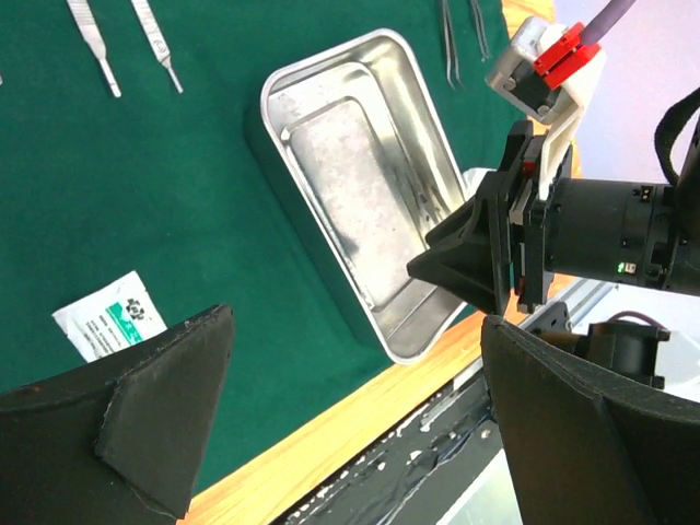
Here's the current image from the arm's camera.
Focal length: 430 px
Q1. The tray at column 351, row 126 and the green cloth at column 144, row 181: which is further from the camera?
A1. the tray

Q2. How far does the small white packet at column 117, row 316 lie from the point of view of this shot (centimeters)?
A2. 24.5 cm

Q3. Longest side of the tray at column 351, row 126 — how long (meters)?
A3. 0.238 m

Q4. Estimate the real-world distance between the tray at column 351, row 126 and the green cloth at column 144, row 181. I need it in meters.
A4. 0.177 m

